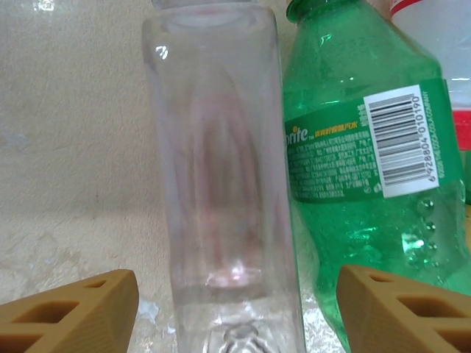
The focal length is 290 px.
Compared with the fingertips, the green bottle at <353, 184> sits off to the side by 3.7 cm right.
Measured in the wrist cam image, the green bottle at <353, 184>'s vertical distance from the end effector's aim line is 3.0 cm up.
Moving straight along its axis, the tool tip reaches the level of the green bottle at <353, 184> after 1.0 cm.
